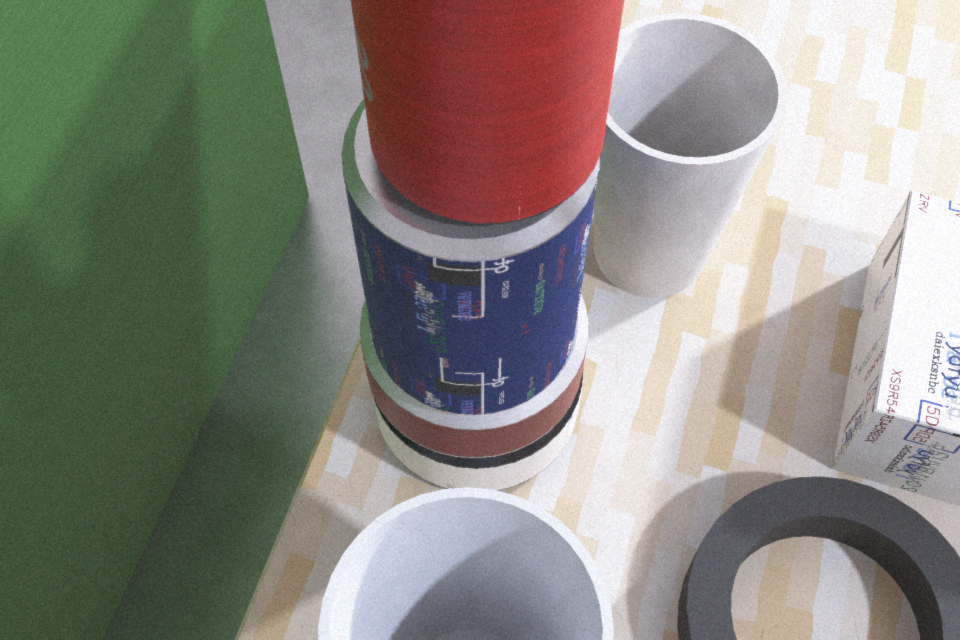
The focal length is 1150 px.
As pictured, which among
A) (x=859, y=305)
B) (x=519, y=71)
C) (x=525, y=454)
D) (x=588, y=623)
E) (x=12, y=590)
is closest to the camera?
(x=519, y=71)

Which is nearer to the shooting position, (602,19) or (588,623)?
(602,19)

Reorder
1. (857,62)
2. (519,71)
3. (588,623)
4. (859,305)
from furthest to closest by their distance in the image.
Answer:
(857,62) > (859,305) > (588,623) > (519,71)

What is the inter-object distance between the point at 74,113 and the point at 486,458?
55.4 centimetres

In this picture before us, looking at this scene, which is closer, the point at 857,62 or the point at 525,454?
the point at 525,454

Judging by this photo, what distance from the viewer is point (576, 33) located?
0.253 metres

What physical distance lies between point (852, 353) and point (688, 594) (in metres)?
0.142

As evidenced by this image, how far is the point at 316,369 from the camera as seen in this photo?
4.307ft

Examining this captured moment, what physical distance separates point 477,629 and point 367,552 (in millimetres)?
106

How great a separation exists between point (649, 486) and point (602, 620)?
0.144 metres

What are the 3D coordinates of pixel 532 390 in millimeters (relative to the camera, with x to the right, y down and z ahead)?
(18, 24, 398)

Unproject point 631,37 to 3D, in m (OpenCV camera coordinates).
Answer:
(0.058, -0.108, 0.440)

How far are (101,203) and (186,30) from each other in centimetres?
17.6

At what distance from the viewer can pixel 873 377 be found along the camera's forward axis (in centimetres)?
43.7

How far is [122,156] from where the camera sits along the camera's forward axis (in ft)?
3.086

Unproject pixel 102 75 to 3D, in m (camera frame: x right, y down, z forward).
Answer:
(-0.288, -0.186, 0.877)

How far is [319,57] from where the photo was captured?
5.051 feet

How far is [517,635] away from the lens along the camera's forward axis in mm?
422

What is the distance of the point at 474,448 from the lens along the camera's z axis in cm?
42.3

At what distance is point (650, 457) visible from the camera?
0.473 m

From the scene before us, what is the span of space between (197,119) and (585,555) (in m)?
0.820

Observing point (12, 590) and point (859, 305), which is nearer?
point (859, 305)

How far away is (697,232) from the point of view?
1.498ft
